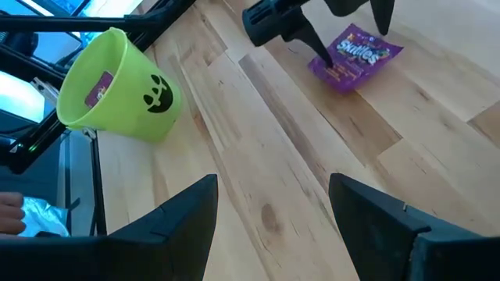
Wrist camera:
(1) To get the purple packet at column 360, row 51 out of the picture by the longest sideways route, do I slide it left or right? Answer in JSON.
Solution: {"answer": "left"}
(2) Sideways bump of the purple packet at column 360, row 51 with the gripper: leading edge is right or left, camera view? Answer in JSON.
Solution: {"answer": "right"}
